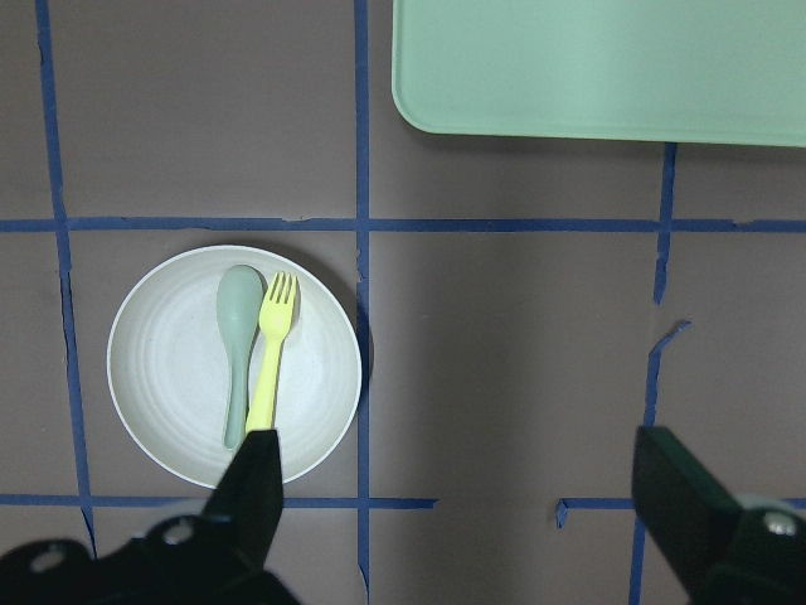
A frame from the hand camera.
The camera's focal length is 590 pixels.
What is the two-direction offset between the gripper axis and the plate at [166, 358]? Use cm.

22.0 cm left, 7.4 cm down.

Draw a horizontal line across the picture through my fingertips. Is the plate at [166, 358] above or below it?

Above.

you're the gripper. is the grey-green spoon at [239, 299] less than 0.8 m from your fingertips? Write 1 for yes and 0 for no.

1

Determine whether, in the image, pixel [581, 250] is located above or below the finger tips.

Above.

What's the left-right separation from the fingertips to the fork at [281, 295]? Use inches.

4.7 in left.

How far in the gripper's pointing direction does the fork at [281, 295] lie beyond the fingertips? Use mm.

About 296 mm.

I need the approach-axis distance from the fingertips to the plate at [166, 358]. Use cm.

About 30.8 cm.

